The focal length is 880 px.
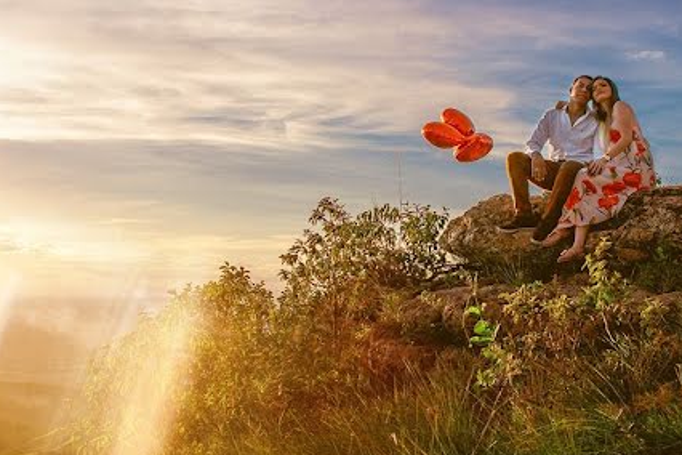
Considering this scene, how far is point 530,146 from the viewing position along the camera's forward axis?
1297 centimetres

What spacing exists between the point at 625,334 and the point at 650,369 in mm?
915

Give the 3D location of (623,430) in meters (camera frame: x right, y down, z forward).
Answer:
(2.14, 1.52, 6.76)

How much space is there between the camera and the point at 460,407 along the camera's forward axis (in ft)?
25.4

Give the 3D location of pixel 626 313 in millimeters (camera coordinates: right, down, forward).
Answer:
(2923, 869, 9041)

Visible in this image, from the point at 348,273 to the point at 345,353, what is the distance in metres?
2.42

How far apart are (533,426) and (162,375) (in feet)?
20.5

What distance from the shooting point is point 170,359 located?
1214 centimetres

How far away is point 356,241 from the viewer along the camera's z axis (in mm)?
13247

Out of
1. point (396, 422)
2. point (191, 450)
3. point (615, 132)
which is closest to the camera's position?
point (396, 422)

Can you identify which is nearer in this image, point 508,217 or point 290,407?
point 290,407

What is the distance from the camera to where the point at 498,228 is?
13.6 meters

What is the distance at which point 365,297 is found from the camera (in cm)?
1260

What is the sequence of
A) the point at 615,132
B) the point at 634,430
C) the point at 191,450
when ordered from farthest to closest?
the point at 615,132 → the point at 191,450 → the point at 634,430

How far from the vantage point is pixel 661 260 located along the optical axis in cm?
1211

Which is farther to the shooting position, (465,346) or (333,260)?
(333,260)

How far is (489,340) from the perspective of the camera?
876 cm

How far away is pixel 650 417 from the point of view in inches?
269

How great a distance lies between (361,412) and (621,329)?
283cm

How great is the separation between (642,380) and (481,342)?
2193 mm

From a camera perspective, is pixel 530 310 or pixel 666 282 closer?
pixel 530 310

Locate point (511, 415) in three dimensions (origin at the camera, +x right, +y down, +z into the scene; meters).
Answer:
(1.48, 1.61, 7.75)

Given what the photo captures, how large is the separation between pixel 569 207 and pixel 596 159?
0.80 meters
